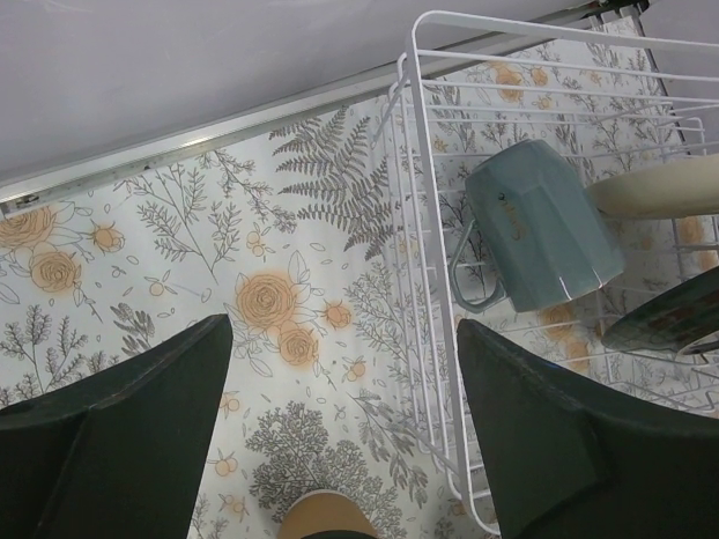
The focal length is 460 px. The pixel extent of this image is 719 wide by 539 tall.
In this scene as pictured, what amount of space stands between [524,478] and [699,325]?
0.928 ft

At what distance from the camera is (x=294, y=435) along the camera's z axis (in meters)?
0.333

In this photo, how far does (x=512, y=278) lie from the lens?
1.079ft

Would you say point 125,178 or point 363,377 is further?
point 363,377

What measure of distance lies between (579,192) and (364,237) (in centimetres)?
15.9

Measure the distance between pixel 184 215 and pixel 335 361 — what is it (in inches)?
6.14

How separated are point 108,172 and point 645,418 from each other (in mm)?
344

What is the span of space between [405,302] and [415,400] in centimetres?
7.9

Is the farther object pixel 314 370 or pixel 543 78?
pixel 543 78

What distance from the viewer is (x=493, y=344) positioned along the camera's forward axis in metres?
0.120

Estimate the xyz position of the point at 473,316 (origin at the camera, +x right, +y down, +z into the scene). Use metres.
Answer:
(0.098, 0.040, 0.392)

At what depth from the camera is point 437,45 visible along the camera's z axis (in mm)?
411

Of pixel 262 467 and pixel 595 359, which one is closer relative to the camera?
pixel 262 467

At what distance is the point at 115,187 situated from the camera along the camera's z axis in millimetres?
311

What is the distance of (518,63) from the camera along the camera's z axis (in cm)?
43.4

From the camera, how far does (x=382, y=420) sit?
1.168 ft

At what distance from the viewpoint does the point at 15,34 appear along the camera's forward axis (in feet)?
0.681

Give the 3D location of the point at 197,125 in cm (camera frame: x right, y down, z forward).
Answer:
(-12.6, -11.2, 34.9)

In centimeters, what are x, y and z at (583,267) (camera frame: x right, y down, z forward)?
(14.9, -0.1, 30.4)

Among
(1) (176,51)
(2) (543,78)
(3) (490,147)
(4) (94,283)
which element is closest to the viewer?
(1) (176,51)

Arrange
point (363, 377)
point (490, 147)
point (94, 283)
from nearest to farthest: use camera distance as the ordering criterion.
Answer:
point (94, 283) < point (363, 377) < point (490, 147)

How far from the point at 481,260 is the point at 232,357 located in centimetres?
22.4

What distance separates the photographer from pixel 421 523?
14.08 inches
